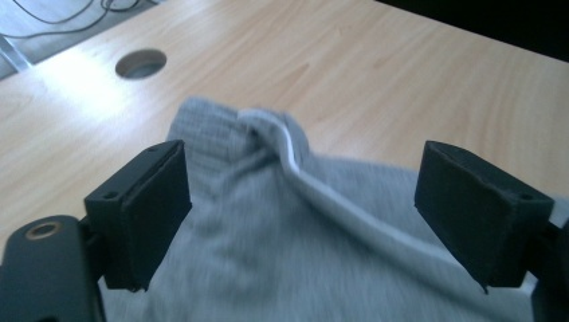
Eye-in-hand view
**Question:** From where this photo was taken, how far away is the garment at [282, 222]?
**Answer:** 18.5 centimetres or so.

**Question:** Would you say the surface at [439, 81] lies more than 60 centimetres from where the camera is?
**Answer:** no

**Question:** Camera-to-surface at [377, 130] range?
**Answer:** 23.0 centimetres, roughly.

